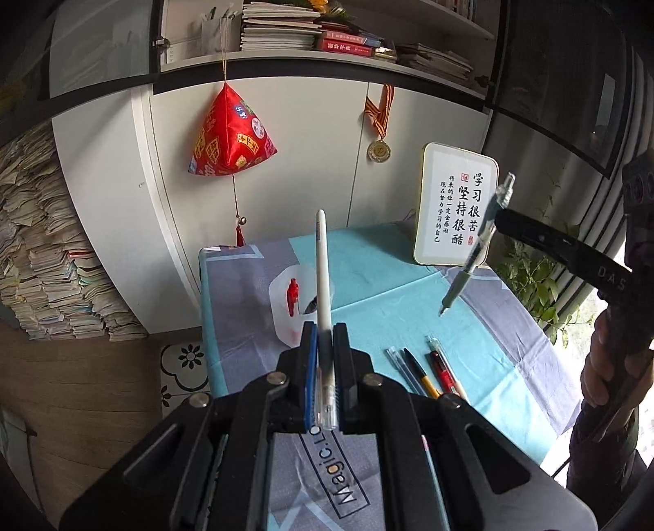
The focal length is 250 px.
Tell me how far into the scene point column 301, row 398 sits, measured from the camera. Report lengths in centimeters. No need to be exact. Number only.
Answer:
7
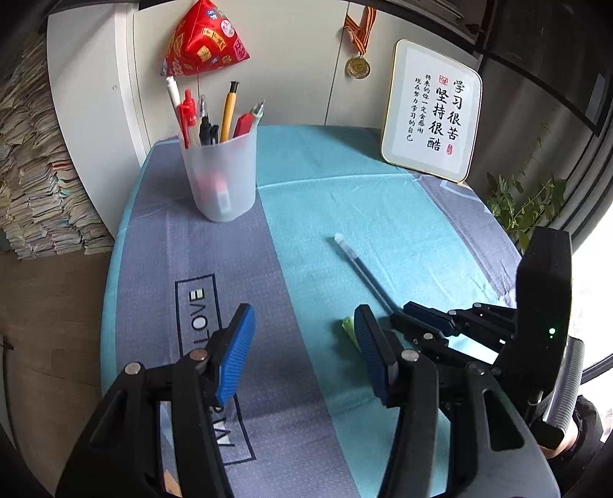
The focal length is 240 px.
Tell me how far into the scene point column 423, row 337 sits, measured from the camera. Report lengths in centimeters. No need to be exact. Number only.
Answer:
15
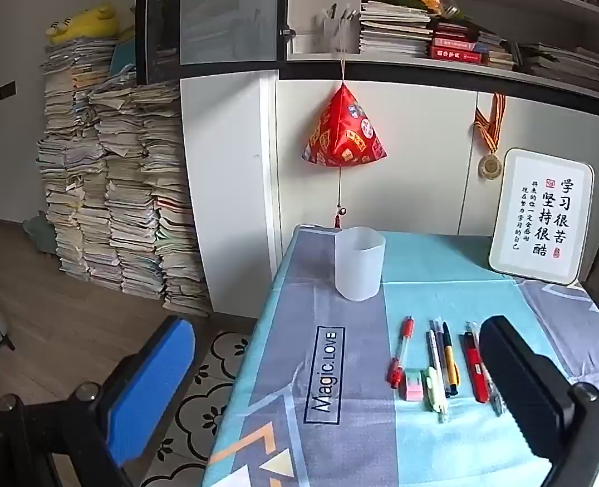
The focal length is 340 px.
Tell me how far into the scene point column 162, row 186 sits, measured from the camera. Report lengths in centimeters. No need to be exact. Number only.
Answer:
106
